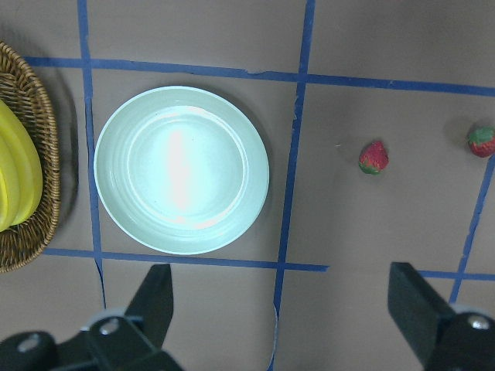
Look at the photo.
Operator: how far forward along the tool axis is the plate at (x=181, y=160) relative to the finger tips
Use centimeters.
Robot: About 26.8 cm
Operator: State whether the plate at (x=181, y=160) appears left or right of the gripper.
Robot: Left
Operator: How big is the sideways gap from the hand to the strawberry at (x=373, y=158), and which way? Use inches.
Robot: Right 4.6 in
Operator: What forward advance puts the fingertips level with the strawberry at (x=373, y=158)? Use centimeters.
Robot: About 25.6 cm
